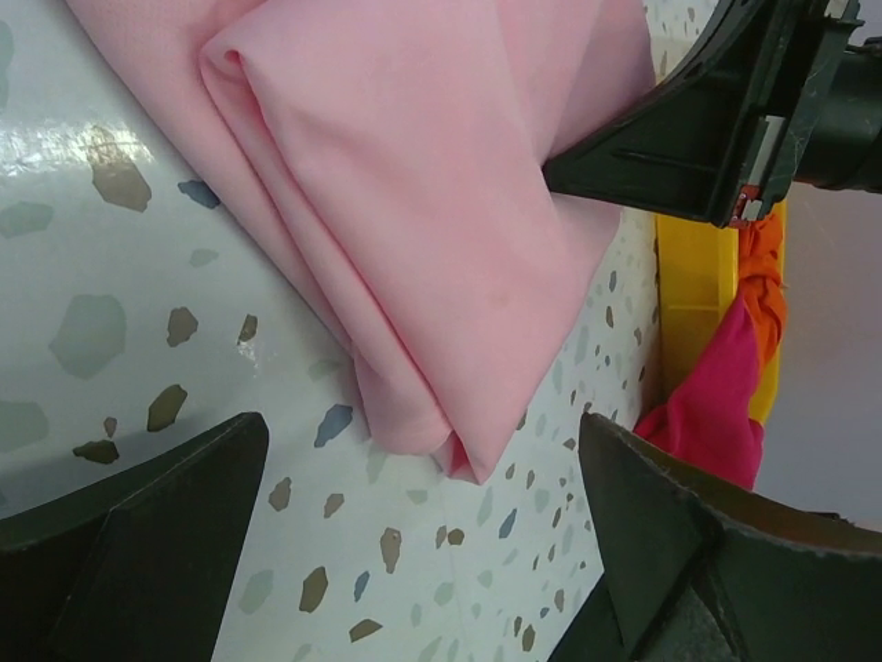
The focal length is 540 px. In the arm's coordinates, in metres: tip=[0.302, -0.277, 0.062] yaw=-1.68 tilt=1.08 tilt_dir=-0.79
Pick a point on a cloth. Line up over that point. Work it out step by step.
Cloth: at (375, 137)
Going straight down, the gripper lands at: (302, 397)
Error right in the image ~ 0.007 m
Error up in the image ~ 0.082 m
Image right, in the arm's axes = (cos(yaw), sin(yaw)) = (cos(-1.68), sin(-1.68)) = (-0.109, -0.994)
Image up, in the arm's axes = (-sin(yaw), cos(yaw)) = (0.994, -0.109)
Move = error right * image right + error up * image up = 0.007 * (-0.109, -0.994) + 0.082 * (0.994, -0.109) = (0.081, -0.016) m
Target = tip + move = (0.302, -0.277) + (0.081, -0.016) = (0.383, -0.293) m
Length of the move = sqrt(0.081**2 + (-0.016)**2) = 0.083 m
Already lined up (within 0.02 m)? 0.083 >= 0.02, so no
